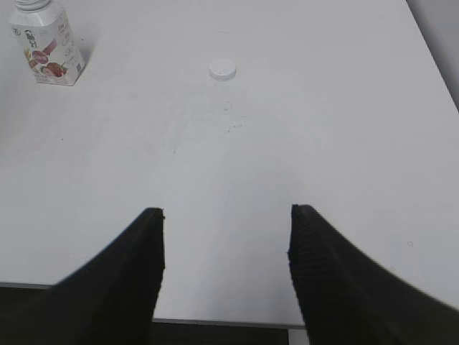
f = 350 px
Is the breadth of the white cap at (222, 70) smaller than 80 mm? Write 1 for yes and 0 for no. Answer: 1
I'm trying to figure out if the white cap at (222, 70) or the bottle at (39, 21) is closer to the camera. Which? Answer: Should be the bottle.
